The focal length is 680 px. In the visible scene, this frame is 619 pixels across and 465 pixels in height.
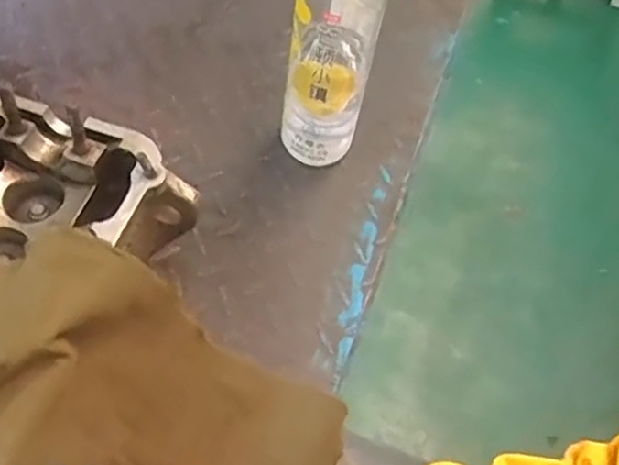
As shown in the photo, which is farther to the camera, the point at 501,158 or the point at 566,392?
the point at 501,158

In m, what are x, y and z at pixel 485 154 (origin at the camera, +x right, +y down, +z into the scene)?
(0.400, -0.178, 1.567)

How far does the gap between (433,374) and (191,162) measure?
33.26 inches

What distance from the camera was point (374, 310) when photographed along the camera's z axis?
127.8 cm

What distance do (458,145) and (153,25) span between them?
40.68 inches

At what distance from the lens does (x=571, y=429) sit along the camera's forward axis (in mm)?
1182

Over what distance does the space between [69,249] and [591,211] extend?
1381 millimetres

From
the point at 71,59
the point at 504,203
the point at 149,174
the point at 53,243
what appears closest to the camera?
the point at 53,243

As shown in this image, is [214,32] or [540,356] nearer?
[214,32]

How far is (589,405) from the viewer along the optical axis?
4.006ft

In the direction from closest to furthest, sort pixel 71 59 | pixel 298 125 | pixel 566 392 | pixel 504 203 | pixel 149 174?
pixel 149 174
pixel 298 125
pixel 71 59
pixel 566 392
pixel 504 203

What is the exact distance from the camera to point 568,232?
145.9cm

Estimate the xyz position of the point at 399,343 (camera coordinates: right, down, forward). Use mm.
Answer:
(167, 206, 1283)

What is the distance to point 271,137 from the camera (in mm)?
572

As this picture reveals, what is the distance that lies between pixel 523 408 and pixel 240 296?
859mm

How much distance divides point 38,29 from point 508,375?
969mm

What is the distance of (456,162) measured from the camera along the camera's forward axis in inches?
60.87

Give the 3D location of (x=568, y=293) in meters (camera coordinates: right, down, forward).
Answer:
(0.506, 0.120, 1.366)

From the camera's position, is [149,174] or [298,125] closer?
[149,174]

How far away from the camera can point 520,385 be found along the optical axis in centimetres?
122.5

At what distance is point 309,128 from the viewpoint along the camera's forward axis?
1.774 ft

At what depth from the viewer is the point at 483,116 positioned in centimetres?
162.1

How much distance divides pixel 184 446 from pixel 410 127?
34.4 centimetres
